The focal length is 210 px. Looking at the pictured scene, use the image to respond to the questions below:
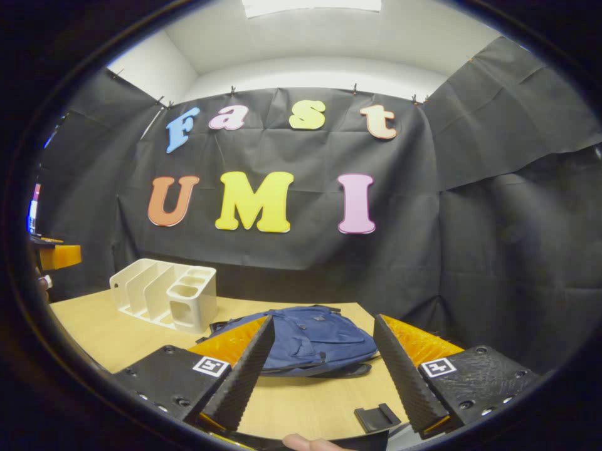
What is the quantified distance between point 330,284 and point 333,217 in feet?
1.072

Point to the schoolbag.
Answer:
(335, 338)

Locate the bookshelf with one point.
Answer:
(165,294)

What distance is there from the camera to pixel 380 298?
32.72 inches

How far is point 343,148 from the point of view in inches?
37.01

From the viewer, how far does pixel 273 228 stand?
34.71 inches

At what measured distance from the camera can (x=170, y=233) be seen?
87.6cm

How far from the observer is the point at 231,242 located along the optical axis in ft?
2.872

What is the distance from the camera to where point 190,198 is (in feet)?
3.018

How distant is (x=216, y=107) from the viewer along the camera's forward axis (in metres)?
1.016

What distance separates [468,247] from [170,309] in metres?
1.053

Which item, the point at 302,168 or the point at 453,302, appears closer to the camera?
the point at 453,302

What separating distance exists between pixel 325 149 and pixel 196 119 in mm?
838

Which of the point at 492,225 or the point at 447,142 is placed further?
the point at 447,142

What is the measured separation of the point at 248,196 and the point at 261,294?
0.497 m

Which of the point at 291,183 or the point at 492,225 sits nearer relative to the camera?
the point at 492,225

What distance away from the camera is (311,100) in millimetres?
1007

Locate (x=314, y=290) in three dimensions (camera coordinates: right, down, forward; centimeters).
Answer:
(5.6, 31.8, 85.7)

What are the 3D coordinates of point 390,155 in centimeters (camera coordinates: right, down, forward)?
(41.2, -38.8, 86.7)
